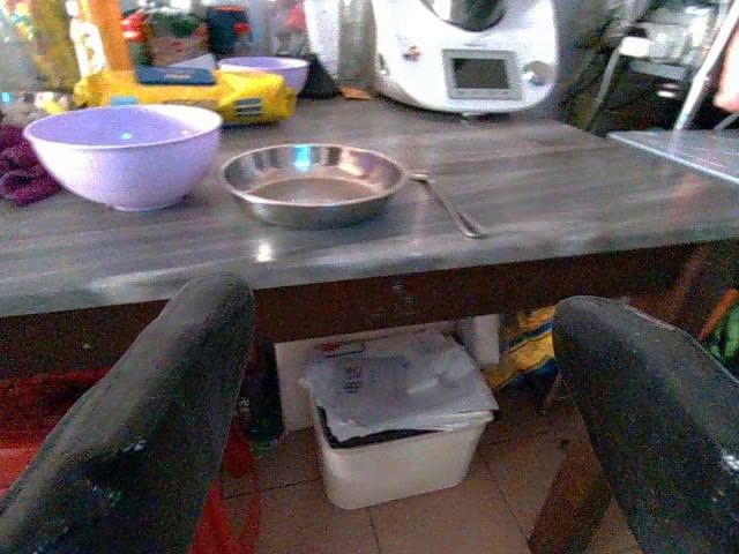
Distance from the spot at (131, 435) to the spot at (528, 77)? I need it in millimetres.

796

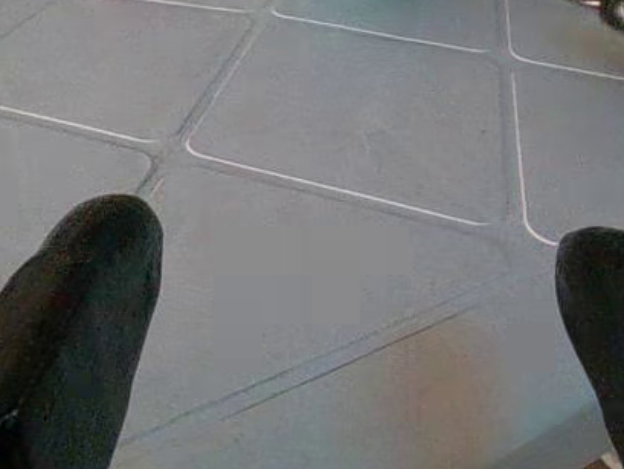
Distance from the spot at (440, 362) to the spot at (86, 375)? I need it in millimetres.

88

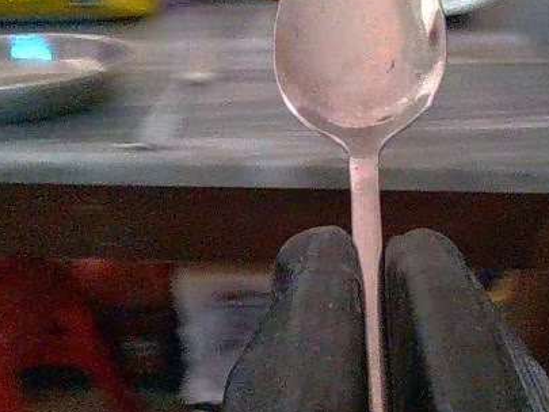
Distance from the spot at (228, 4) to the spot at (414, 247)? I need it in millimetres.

858

